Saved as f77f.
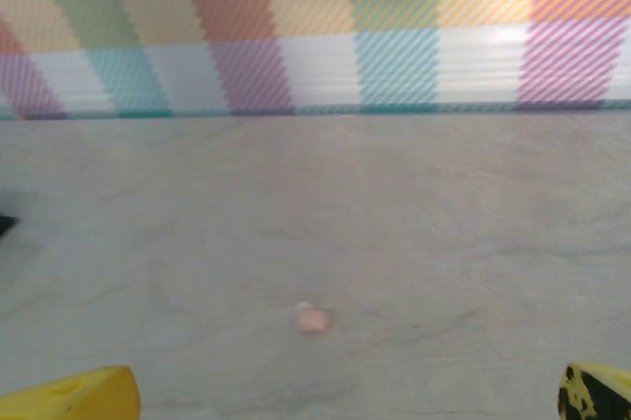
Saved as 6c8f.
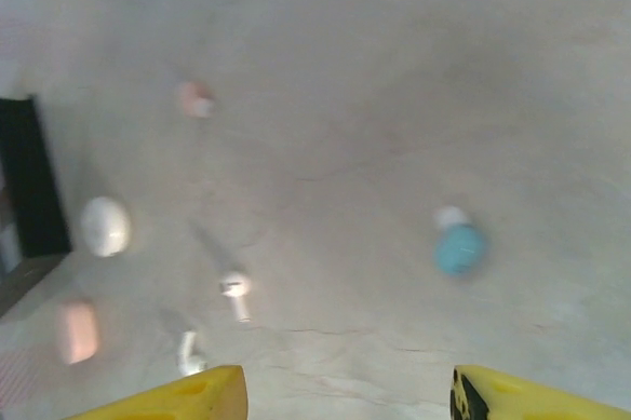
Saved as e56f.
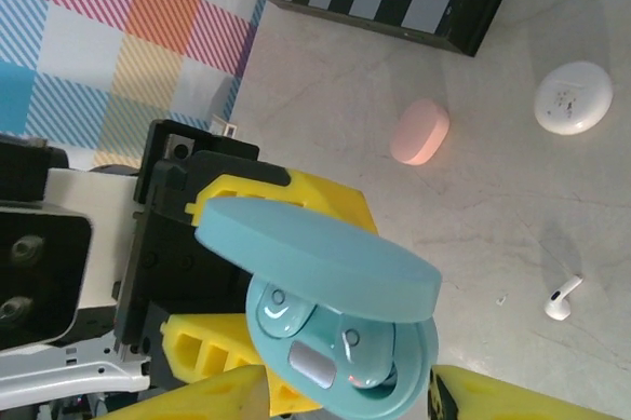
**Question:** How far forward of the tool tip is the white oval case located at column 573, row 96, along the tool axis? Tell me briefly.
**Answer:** Approx. 226 mm.

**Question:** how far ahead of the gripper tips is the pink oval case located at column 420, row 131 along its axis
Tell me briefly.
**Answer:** 300 mm from the fingertips.

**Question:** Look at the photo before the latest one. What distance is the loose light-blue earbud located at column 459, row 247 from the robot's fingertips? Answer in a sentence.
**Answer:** It's 93 mm.

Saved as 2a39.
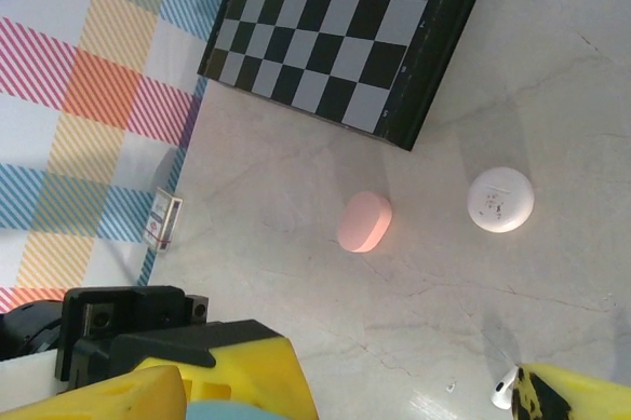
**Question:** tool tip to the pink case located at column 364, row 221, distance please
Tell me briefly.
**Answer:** 298 mm in a straight line.

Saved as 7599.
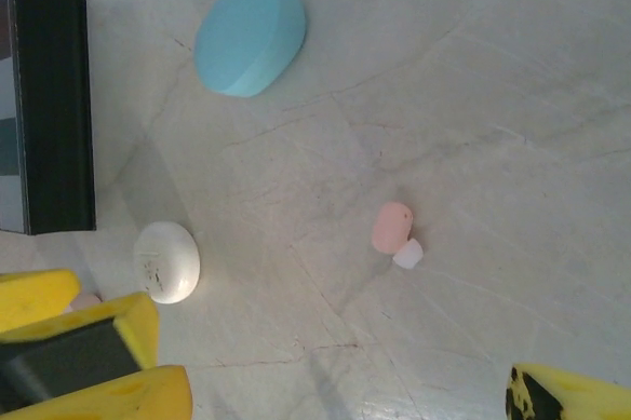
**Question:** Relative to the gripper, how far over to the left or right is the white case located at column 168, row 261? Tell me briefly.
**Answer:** 100 mm to the left, approximately.

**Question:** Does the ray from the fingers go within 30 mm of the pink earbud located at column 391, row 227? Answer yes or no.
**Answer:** yes

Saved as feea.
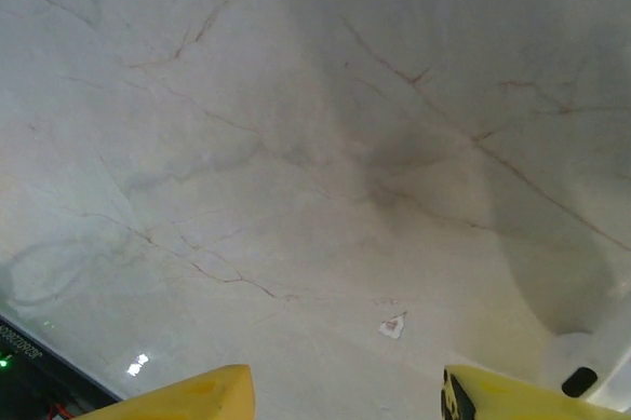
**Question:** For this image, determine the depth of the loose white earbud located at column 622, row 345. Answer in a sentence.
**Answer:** I'd say 79 mm.

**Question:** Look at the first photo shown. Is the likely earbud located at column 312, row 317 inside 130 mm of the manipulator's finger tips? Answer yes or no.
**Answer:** no

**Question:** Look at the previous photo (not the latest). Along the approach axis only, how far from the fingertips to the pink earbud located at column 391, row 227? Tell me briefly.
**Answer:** Around 86 mm forward.

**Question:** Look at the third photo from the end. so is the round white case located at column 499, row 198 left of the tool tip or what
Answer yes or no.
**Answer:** no

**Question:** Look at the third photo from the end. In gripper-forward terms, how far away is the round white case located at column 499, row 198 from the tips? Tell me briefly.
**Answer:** 223 mm from the fingertips.

